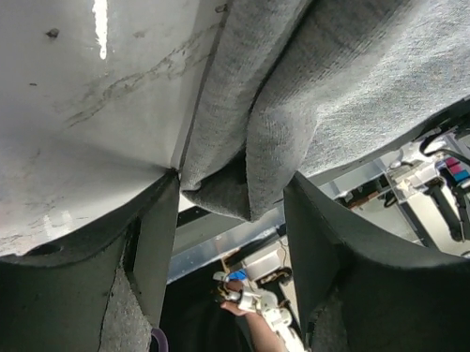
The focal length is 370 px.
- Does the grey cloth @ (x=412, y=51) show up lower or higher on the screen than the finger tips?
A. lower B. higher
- B
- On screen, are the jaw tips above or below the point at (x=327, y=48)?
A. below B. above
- A
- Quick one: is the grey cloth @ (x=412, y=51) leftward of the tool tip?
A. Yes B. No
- B
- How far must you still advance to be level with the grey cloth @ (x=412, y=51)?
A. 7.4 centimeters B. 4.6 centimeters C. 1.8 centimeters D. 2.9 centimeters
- C
